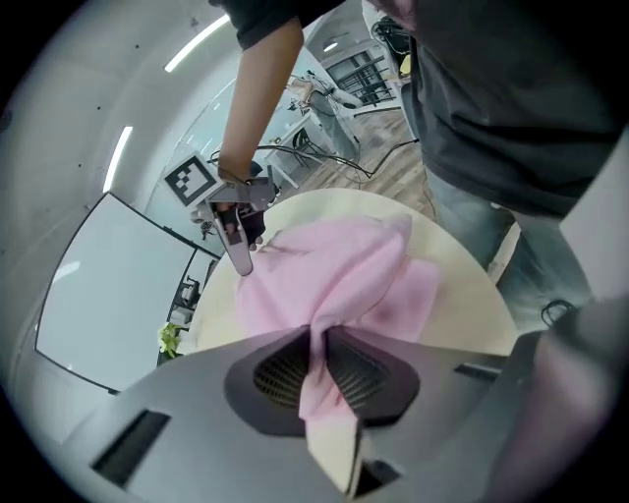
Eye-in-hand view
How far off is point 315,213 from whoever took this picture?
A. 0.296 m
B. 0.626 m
A. 0.296 m
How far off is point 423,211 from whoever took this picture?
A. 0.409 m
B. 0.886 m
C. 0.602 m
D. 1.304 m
B. 0.886 m
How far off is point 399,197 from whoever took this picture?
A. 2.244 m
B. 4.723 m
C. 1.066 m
C. 1.066 m
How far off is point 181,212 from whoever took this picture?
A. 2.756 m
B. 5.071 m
A. 2.756 m
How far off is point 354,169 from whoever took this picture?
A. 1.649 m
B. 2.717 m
A. 1.649 m
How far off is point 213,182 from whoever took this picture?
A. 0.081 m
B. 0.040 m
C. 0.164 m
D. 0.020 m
C. 0.164 m
